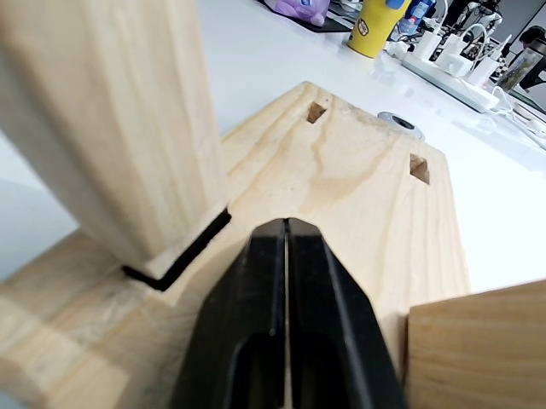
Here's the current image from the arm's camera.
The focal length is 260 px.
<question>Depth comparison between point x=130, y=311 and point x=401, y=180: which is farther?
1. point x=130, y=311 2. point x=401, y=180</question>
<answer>2. point x=401, y=180</answer>
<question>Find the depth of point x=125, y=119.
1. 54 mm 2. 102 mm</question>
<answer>1. 54 mm</answer>
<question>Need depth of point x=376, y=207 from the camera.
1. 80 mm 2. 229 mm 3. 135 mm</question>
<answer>3. 135 mm</answer>
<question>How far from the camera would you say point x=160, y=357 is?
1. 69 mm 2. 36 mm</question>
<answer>1. 69 mm</answer>
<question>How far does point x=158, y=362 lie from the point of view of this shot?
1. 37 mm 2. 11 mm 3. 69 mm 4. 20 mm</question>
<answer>3. 69 mm</answer>
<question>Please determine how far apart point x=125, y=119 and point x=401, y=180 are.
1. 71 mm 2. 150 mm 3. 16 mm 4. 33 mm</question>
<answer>2. 150 mm</answer>
